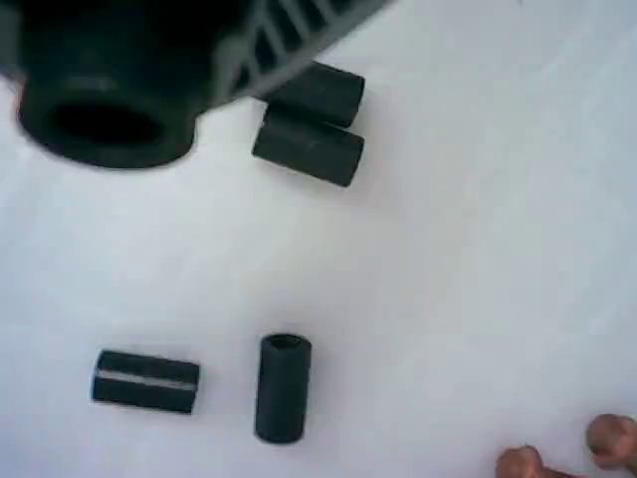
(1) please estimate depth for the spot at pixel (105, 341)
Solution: 30.3cm
